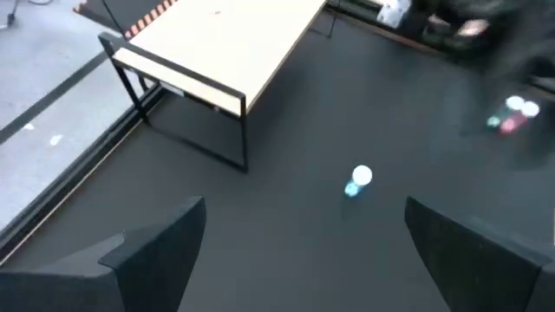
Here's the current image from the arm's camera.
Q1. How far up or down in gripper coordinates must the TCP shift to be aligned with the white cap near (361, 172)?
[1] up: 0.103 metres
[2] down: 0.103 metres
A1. 2

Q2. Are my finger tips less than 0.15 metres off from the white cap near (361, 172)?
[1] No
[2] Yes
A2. 1

